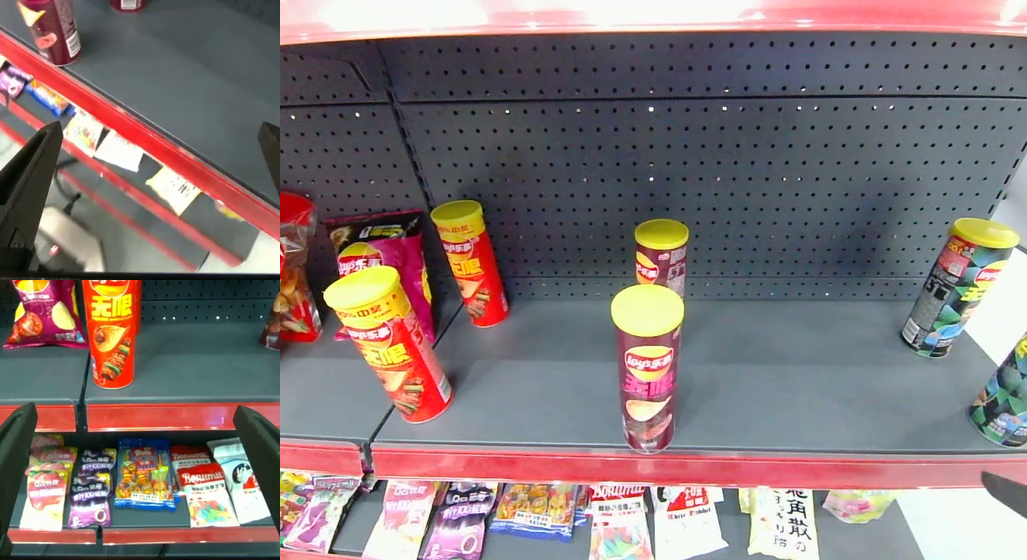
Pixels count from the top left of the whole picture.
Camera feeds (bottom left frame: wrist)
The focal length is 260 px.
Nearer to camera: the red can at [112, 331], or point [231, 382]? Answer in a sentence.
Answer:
The red can at [112, 331] is nearer the lens.
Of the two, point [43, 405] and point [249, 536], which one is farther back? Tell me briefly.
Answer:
Point [249, 536], I'd say.
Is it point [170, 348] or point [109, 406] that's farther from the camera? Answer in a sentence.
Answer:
Point [170, 348] sits farther back.
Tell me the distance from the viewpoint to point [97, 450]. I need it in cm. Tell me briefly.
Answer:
Roughly 79 centimeters.
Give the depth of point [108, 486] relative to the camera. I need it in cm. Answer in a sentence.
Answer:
Its depth is about 70 centimeters.
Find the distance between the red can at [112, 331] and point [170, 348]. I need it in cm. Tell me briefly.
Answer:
About 20 centimeters.
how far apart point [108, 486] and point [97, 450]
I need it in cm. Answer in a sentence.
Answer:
The distance is about 14 centimeters.
